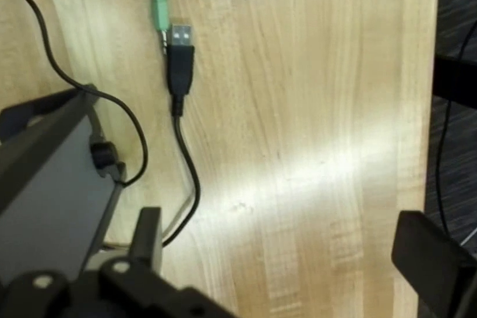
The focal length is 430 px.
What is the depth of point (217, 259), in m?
0.328
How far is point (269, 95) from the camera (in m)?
0.284
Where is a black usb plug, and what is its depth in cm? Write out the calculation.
Pixel: (180, 50)
Edge pixels: (180, 24), (180, 116)
Size in pixels = 116 - 24 = 92 px
Actual size: about 5.6 cm
Depth = focal length * actual size / size in pixels = 430 * 5.6 / 92 = 26.2 cm
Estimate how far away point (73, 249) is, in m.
0.178
